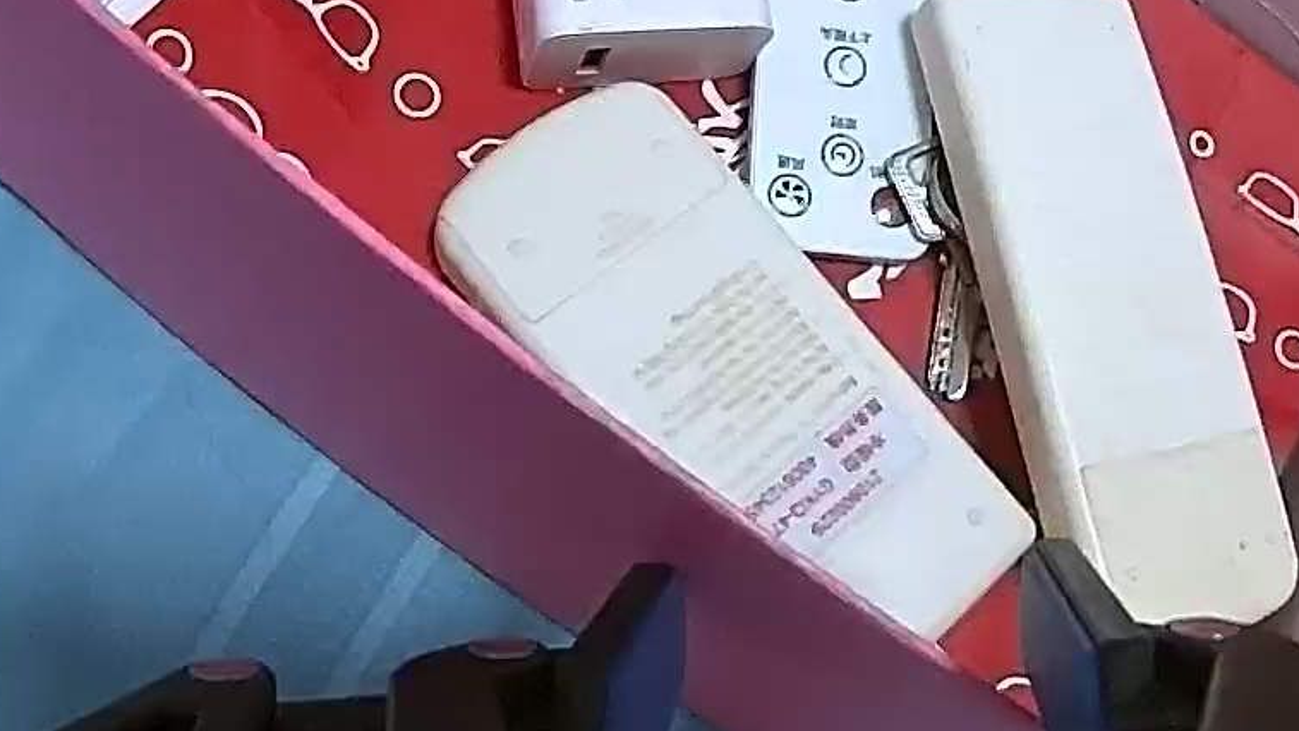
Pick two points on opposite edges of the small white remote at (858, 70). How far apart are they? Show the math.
Physical size ≈ 3.4 cm
Endpoints: (757, 66), (918, 73)
Size in pixels = √((918 − 757)² + (73 − 66)²) = 161 px
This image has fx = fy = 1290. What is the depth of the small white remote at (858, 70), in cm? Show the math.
Depth = focal length × physical size / size in pixels = 1290 × 3.4 / 161 = 27.2 cm
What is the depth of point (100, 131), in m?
0.15
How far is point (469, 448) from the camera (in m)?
0.17
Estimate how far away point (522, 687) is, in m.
0.10
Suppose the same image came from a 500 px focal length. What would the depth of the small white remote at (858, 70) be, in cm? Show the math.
Depth = focal length × physical size / size in pixels = 500 × 3.4 / 161 = 10.6 cm
